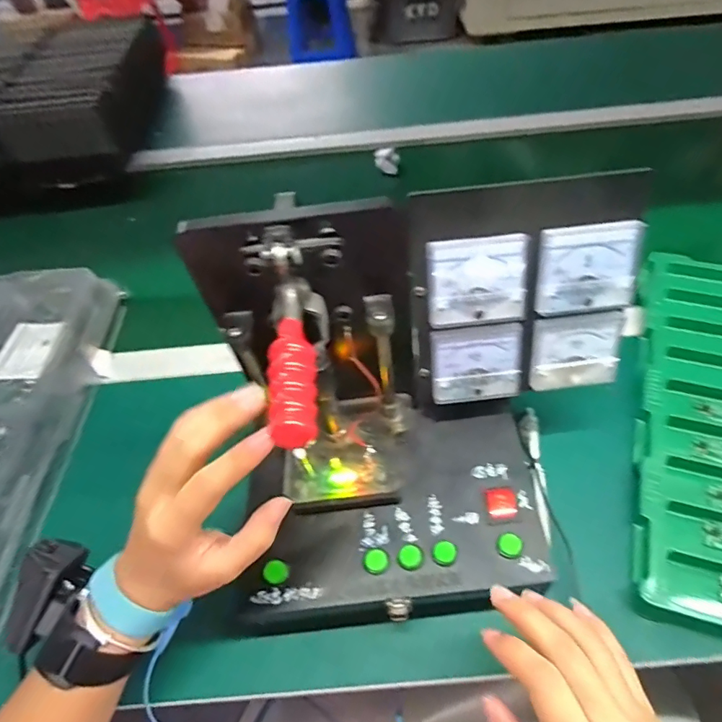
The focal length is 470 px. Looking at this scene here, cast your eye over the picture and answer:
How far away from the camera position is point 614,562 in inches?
13.48

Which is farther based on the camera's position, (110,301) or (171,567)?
(110,301)

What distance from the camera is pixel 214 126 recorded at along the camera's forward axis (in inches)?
38.65

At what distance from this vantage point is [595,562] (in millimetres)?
347

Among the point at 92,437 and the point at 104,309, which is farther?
the point at 104,309

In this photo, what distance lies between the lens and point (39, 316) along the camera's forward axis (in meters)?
0.58

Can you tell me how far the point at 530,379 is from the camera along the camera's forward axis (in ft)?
1.17

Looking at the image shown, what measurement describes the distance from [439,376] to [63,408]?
1.242 feet

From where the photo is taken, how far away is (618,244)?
0.31m

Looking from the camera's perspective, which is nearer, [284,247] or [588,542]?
[284,247]

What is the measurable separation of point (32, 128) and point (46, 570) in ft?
2.38

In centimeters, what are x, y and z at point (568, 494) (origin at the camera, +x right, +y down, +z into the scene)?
(18.3, 11.8, 39.1)

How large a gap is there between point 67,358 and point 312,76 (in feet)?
2.46

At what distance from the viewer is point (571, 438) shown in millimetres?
420

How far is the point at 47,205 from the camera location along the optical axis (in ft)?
2.49

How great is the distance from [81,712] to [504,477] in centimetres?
30.7

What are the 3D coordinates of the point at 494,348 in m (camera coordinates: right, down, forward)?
(0.101, -0.008, 0.346)

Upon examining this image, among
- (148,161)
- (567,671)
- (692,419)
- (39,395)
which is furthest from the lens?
(148,161)

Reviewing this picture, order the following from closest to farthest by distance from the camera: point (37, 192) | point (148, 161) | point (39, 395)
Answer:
point (39, 395)
point (37, 192)
point (148, 161)

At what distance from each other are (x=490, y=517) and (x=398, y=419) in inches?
3.92

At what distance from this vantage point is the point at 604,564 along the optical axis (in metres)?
0.34

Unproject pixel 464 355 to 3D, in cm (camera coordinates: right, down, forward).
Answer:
(7.9, -0.2, 34.9)

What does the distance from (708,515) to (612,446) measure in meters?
0.09
